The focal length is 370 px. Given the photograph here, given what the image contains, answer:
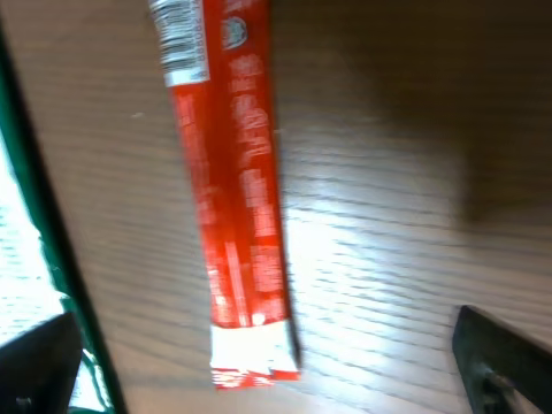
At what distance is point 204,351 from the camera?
0.161m

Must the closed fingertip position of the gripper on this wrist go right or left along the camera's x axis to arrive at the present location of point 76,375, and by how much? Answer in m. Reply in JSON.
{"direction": "left", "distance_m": 0.043}

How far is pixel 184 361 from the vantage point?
0.546ft

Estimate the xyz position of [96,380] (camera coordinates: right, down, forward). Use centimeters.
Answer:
(-8.8, 8.4, 17.7)

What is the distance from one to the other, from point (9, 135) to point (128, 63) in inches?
2.21

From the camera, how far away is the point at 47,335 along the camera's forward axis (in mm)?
75

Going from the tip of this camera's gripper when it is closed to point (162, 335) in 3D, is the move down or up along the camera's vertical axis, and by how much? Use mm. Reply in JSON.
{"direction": "down", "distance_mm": 23}

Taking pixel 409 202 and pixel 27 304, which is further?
pixel 27 304

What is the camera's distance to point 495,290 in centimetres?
12.0

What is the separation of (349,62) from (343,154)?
0.027 meters

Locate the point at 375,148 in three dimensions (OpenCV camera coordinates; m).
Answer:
(0.030, -0.017, 0.113)

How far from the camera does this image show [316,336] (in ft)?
0.469

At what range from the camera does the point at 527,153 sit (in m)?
0.103

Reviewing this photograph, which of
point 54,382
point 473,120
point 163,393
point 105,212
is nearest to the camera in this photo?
point 54,382

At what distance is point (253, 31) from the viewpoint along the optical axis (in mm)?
108

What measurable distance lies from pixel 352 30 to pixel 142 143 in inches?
3.12

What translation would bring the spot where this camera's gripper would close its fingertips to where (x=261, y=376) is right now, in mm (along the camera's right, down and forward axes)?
(-2, 36, 60)

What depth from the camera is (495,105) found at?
10.1cm

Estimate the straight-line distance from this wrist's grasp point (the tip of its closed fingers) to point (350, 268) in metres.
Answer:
0.047

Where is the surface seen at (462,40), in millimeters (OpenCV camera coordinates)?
(48, -43, 98)

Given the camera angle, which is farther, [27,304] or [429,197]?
[27,304]

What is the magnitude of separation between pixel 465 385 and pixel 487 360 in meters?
0.015

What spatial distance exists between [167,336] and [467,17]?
0.520 ft

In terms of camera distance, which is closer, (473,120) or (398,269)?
(473,120)

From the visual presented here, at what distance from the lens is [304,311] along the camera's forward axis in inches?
5.52

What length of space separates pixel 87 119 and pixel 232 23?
66 millimetres

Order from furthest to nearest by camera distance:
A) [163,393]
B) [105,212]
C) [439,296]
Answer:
[163,393], [105,212], [439,296]
